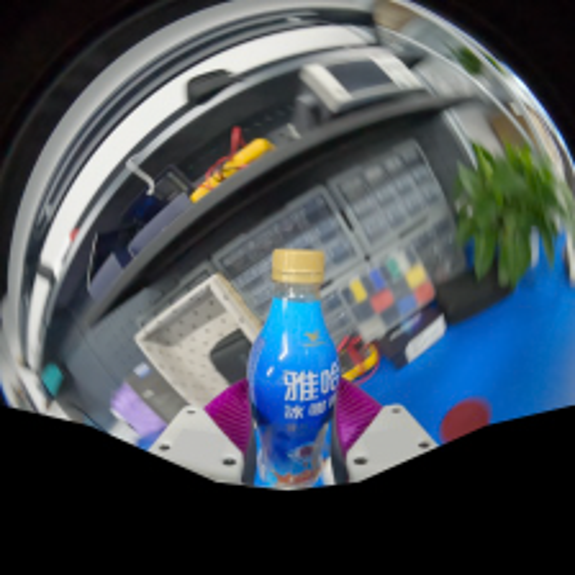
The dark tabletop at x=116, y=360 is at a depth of 70.7 centimetres.
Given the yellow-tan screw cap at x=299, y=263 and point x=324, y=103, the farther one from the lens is point x=324, y=103.
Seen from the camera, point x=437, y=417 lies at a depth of 24.8 centimetres.
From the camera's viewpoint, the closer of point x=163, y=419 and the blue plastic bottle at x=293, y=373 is the blue plastic bottle at x=293, y=373.
